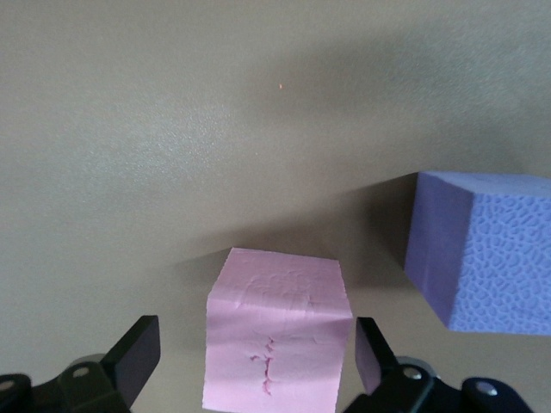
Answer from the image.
Given that the purple block near (481, 249) won't move, must the pink block near (275, 332) go left or right to reach it?

right

With the pink block near (275, 332) as the fixed target, is the purple block near (481, 249) moved down or up in the image?

down

